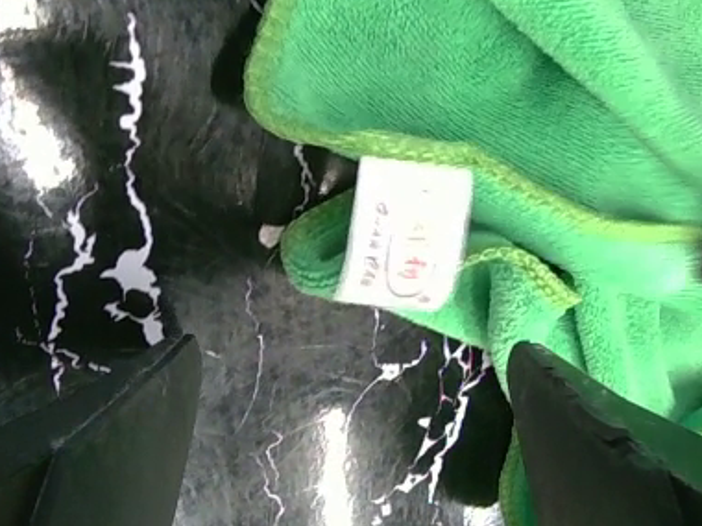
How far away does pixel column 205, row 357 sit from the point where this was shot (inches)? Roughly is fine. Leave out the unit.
6
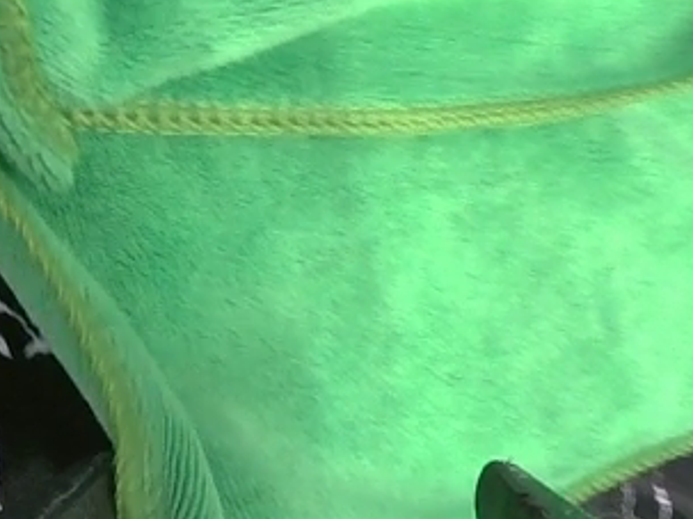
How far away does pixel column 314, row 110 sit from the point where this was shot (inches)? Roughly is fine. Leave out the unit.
7
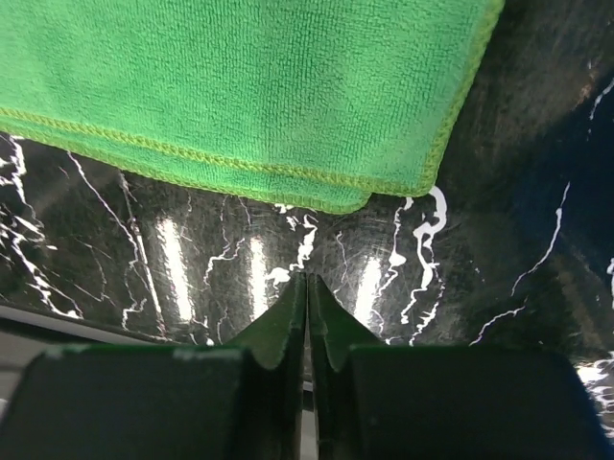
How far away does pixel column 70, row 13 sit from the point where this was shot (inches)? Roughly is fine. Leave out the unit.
5
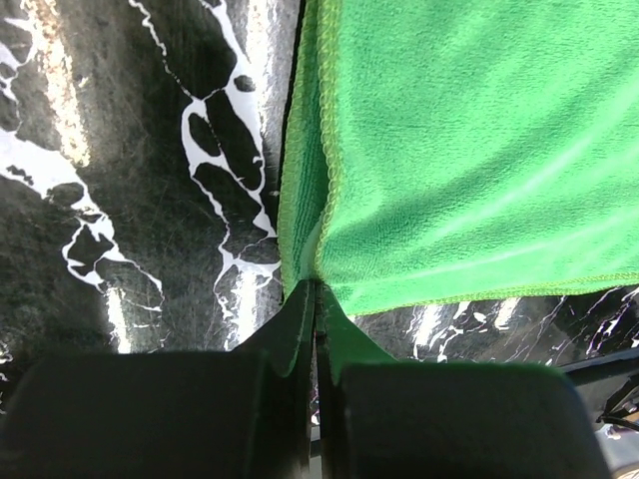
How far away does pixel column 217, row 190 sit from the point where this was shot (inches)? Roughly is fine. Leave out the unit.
5
